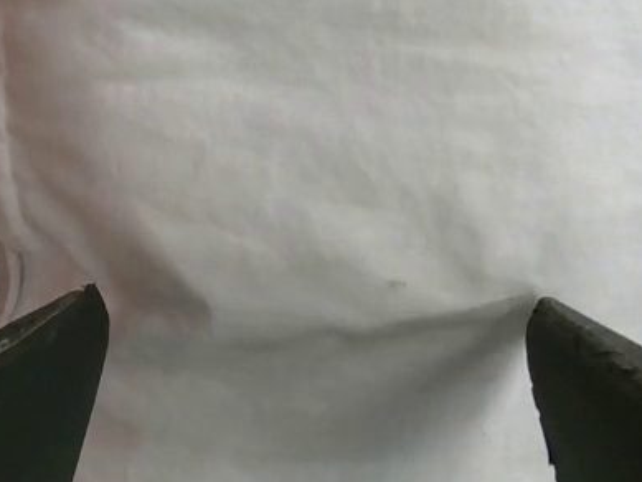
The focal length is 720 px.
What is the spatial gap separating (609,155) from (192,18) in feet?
0.268

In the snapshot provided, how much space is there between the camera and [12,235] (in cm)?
14.0

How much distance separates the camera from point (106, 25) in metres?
0.120

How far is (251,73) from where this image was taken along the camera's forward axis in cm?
12.3

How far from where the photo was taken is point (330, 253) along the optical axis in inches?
5.20

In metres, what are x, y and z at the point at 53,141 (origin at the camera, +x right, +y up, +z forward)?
(-0.049, 0.018, 0.129)

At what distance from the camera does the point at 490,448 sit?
16.7 cm

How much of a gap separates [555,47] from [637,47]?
0.018 m

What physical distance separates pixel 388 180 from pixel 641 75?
5.3 centimetres

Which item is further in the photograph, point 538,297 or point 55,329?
point 538,297

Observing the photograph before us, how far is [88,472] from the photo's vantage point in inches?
6.25

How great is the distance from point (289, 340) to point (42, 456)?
0.161 feet

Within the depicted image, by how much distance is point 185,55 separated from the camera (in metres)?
0.122

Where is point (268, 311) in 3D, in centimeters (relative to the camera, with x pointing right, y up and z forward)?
(-1.0, -1.3, 13.6)

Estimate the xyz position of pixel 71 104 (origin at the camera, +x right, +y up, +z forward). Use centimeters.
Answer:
(-4.4, 2.4, 12.5)

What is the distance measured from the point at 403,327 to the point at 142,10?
0.251 ft

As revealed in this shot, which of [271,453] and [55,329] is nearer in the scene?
[55,329]

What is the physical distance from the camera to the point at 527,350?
148 mm

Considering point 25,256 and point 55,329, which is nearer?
point 55,329

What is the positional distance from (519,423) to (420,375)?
3.1 centimetres

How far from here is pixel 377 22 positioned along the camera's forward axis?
0.398 ft
